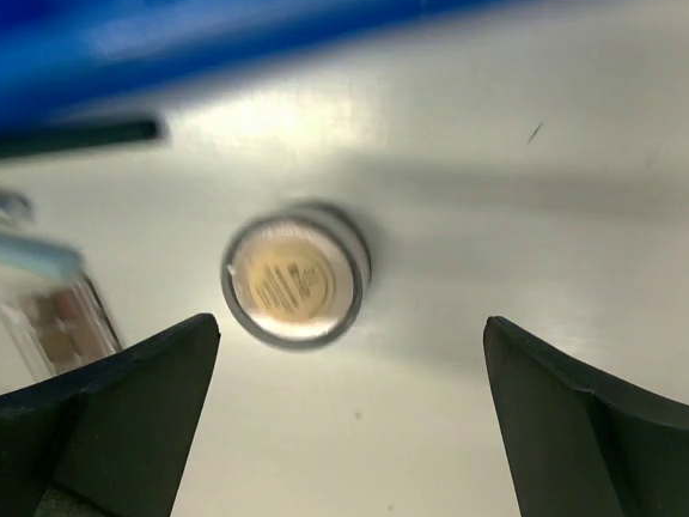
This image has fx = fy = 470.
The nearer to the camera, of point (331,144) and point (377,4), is point (377,4).
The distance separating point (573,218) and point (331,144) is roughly 0.108 metres.
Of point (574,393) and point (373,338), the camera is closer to point (574,393).
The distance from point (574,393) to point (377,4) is 0.126 metres.
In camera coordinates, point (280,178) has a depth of 0.213 metres.
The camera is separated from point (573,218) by 0.193 metres.
